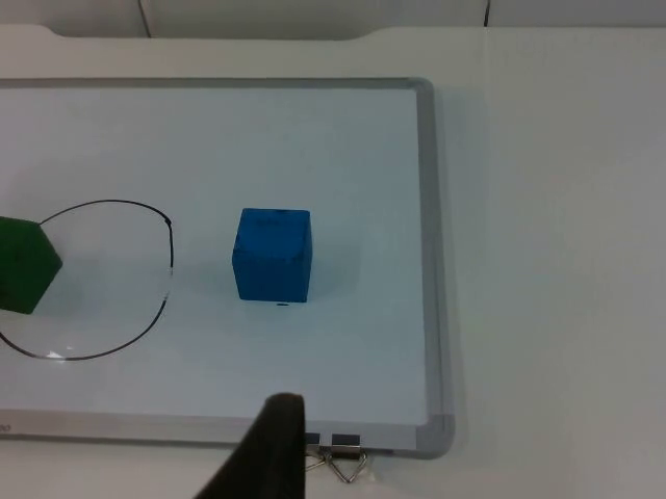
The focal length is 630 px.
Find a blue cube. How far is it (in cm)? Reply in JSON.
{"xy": [273, 255], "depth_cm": 43.8}
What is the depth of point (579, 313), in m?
0.47
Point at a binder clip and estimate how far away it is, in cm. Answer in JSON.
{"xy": [339, 457], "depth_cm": 40.4}
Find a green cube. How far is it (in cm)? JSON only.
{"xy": [23, 266], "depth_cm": 44.9}
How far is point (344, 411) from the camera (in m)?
0.42
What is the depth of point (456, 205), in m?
0.54
